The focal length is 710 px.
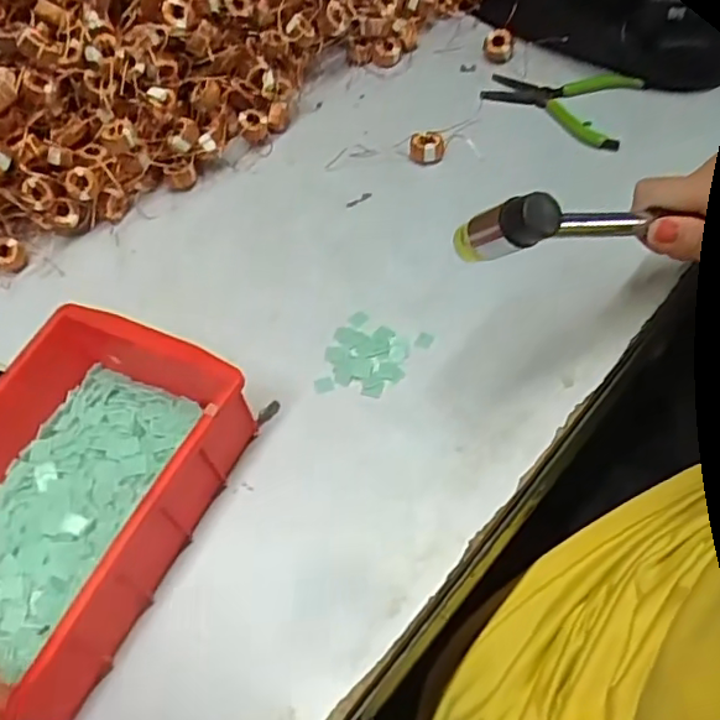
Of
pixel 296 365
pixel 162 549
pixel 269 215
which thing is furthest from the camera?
pixel 269 215

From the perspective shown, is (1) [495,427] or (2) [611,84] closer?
(1) [495,427]

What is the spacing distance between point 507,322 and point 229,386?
0.183 metres

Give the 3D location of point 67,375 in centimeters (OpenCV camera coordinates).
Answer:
(-18.1, 1.0, 43.6)

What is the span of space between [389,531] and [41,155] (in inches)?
13.96

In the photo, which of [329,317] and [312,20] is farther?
[312,20]

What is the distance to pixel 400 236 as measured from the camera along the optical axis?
1.652ft

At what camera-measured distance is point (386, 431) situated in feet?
1.384

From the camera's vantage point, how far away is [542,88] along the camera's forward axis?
0.558 meters

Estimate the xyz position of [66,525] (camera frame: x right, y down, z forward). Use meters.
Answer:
(-0.165, 0.093, 0.396)

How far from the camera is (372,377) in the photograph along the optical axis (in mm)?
439

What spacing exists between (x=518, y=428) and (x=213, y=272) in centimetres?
24.3

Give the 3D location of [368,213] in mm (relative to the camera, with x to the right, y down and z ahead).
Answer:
(6, -108, 521)

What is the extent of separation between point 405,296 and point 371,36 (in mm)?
256

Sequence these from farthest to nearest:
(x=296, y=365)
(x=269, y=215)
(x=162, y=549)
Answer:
(x=269, y=215) > (x=296, y=365) > (x=162, y=549)

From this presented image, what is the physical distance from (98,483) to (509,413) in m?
0.243

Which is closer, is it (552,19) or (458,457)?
(458,457)

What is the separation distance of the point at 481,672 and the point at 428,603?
4.79 inches

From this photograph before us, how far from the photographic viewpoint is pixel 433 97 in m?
0.574

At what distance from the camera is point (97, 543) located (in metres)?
0.388

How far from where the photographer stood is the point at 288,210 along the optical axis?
526 mm

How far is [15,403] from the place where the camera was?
1.349 feet

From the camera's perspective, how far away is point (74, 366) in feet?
1.439
